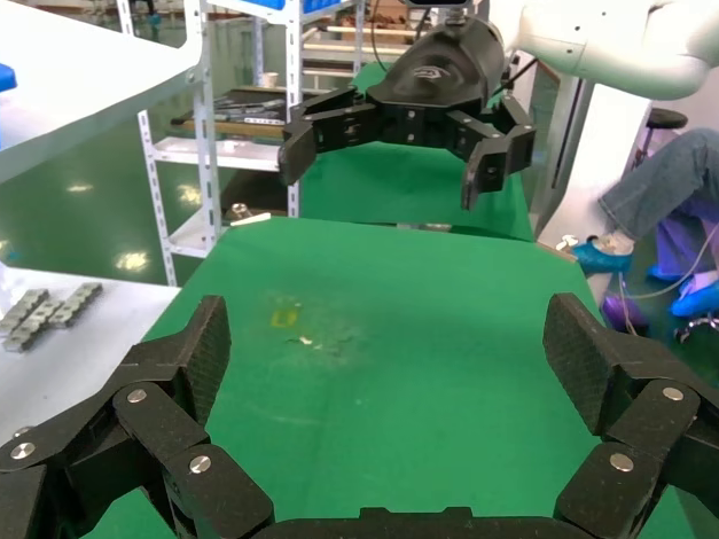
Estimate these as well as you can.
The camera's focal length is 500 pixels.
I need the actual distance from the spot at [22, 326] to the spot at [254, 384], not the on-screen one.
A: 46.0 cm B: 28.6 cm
A
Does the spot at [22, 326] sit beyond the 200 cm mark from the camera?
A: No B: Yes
A
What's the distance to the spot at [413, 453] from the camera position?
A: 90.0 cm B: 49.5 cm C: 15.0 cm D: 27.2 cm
B
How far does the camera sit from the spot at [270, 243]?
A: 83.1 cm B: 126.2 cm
A
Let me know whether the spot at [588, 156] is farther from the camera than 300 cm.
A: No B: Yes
A
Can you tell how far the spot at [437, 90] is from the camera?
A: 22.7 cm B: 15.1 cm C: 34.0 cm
C
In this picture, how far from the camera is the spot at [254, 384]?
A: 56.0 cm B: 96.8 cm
A
